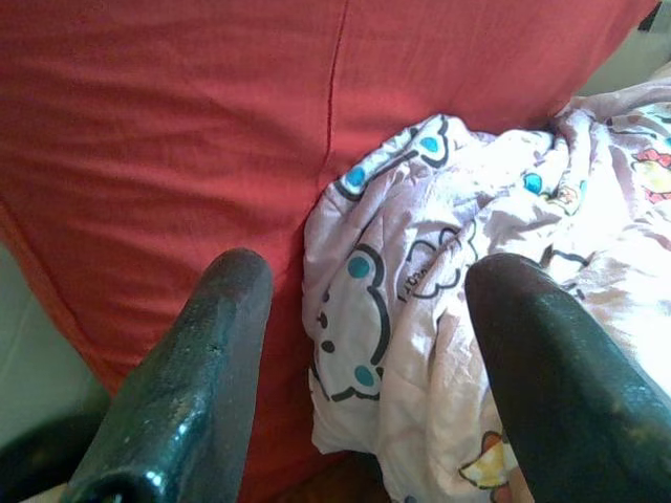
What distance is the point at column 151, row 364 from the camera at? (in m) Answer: 0.062
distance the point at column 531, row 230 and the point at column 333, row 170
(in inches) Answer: 9.5
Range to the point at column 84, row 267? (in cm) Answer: 34.7
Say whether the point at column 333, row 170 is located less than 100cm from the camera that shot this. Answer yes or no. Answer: yes
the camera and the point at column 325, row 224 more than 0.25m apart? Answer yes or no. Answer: yes
